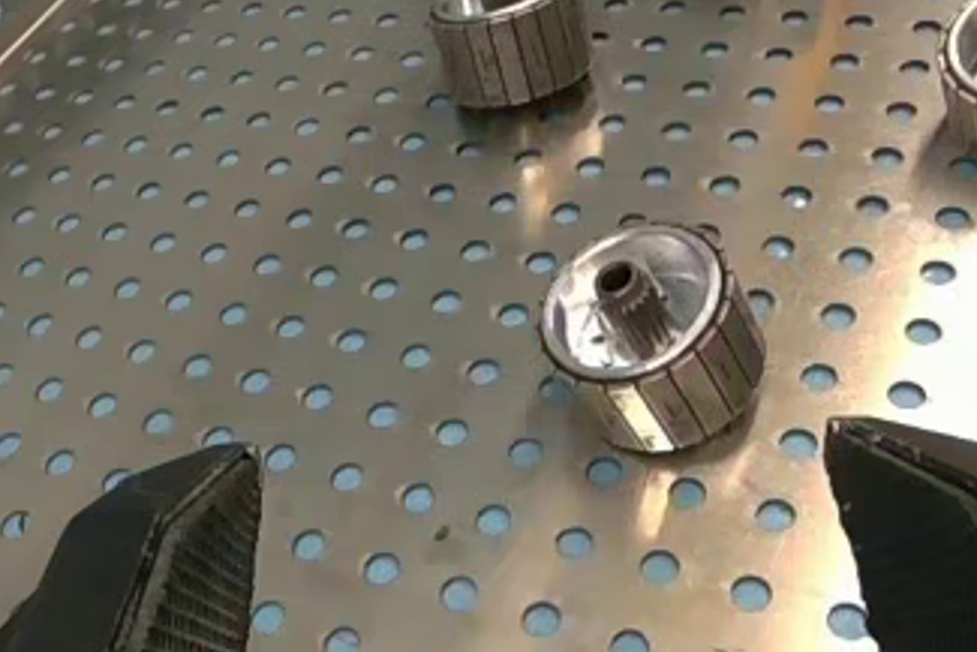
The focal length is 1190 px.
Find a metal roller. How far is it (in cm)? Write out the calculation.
Pixel: (647, 322)
Edges: (597, 241), (710, 433)
Size in pixels = √((710 - 597)² + (433 - 241)²) = 223 px
True size ≈ 4.6 cm
Distance = focal length × true size / size in pixels = 1190 × 4.6 / 223 = 24.5 cm
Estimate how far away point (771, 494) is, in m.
0.225
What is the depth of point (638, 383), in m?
0.226
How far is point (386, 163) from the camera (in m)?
0.325
